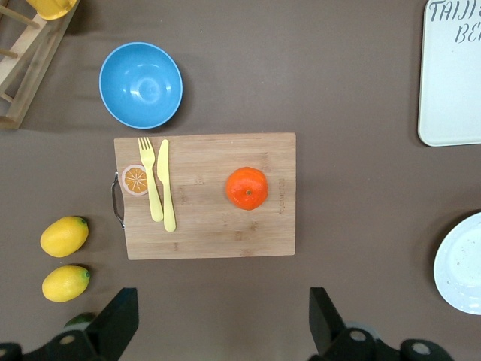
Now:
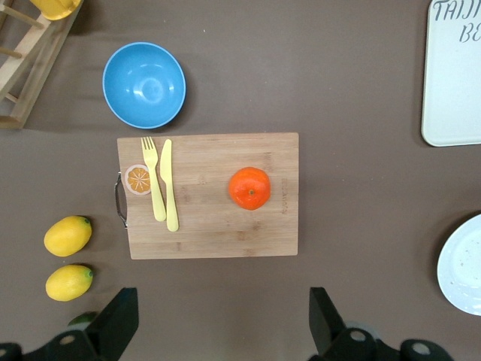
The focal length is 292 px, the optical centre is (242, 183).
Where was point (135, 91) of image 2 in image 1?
[132, 91]
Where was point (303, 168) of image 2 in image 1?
[300, 168]
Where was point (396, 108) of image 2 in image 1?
[392, 108]
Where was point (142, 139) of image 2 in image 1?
[139, 139]
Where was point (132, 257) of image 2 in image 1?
[129, 258]
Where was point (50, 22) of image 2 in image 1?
[46, 21]
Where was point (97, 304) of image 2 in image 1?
[94, 305]
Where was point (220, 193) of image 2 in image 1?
[217, 193]
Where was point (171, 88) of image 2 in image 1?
[168, 88]
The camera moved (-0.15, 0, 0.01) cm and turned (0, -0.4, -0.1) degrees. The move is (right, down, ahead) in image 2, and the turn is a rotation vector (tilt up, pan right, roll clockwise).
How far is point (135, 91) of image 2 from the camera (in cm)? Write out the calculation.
Match in image 1: (132, 91)
Lens distortion: small
Corrected for the turn = (132, 91) rotated by (0, 0.4, 0.1) degrees = (134, 91)
Shift in x = 134 - 135 = -1 px, too small to triangulate
Depth ≈ 50.7 cm
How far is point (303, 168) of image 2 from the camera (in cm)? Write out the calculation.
Match in image 1: (300, 168)
Lens distortion: small
Corrected for the turn = (300, 168) rotated by (0, 0.4, 0.1) degrees = (302, 168)
Shift in x = 302 - 303 = -1 px, too small to triangulate
Depth ≈ 55.0 cm
